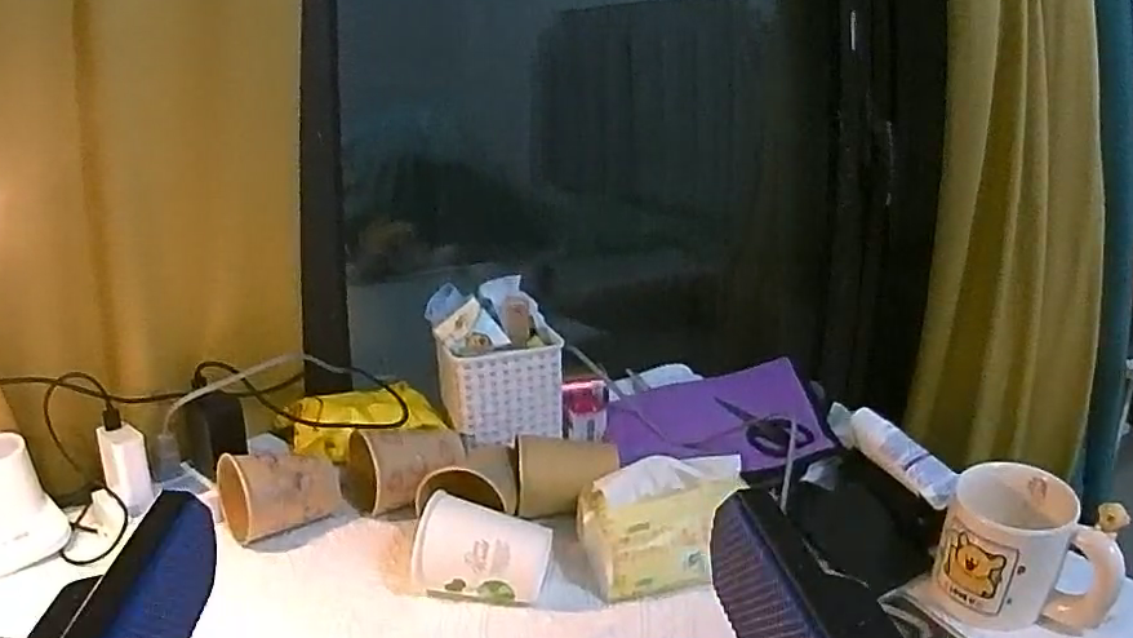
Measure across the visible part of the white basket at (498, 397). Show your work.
True size: about 10.2 cm
Edge pixels: (443, 395), (560, 391)
Size in pixels = sqrt((560 - 443)^2 + (395 - 391)^2) = 117 px
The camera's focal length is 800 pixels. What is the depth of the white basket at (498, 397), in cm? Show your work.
Distance from the camera = focal length * true size / size in pixels = 800 * 10.2 / 117 = 69.7 cm
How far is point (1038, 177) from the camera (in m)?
0.89
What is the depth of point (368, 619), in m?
0.50
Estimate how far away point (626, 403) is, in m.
0.72
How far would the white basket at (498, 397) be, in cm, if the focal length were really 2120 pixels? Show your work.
Distance from the camera = focal length * true size / size in pixels = 2120 * 10.2 / 117 = 184.8 cm
